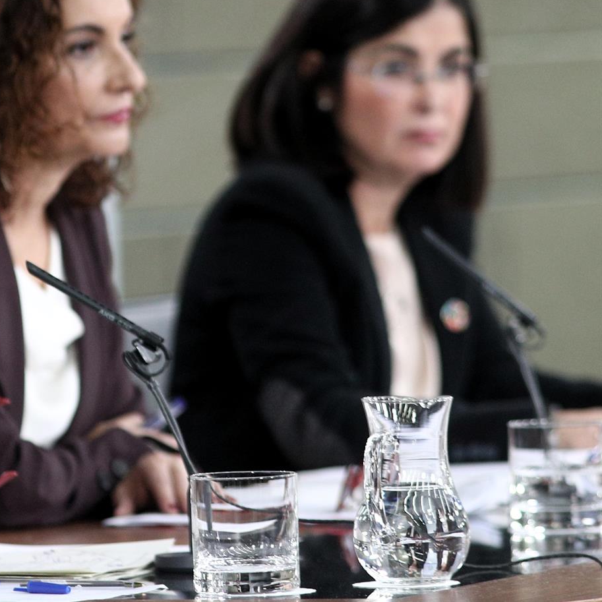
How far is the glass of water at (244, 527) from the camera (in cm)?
501.8
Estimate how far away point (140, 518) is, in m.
5.432
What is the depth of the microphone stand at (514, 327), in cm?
561.7
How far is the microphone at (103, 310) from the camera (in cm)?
515.4
